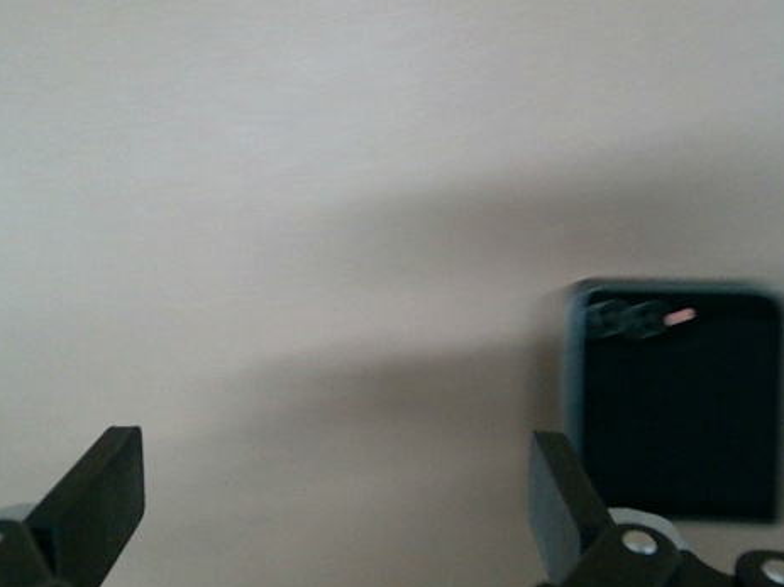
To face the small black phone near (673,371) head-on, the hand should translate 0.105 metres right and 0.002 metres up.
Along where the gripper points, the separation between its tips and the small black phone near (673,371) is 0.046 metres.
